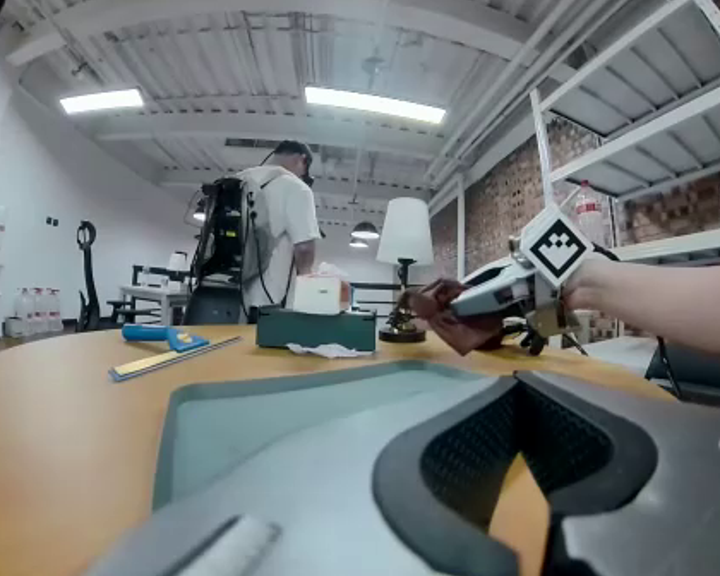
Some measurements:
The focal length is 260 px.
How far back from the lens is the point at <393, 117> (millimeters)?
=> Its depth is about 2779 millimeters.
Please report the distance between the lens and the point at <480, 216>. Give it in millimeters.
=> I'd estimate 2877 millimeters.
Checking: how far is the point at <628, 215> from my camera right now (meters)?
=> About 0.950 meters.
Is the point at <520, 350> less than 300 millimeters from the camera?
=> No
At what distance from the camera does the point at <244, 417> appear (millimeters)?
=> Approximately 241 millimeters.
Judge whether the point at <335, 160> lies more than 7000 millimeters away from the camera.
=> No
